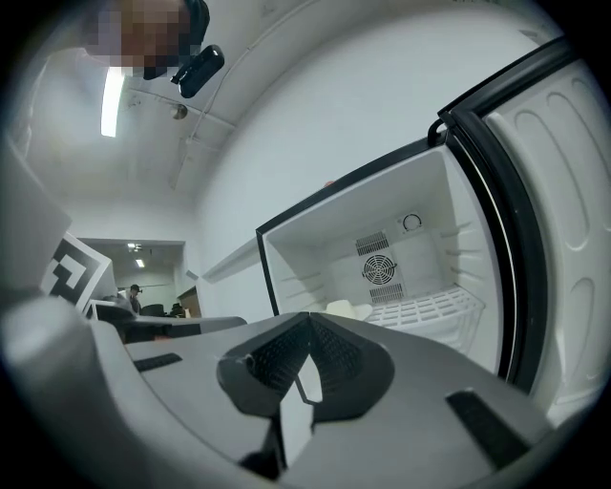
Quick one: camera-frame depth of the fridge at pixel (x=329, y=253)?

0.45 m.

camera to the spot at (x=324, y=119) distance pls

0.71 m.

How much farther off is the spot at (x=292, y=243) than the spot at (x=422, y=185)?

0.16 m.

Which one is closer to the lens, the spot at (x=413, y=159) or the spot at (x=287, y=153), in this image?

The spot at (x=413, y=159).

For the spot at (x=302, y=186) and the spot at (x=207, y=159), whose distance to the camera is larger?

The spot at (x=207, y=159).

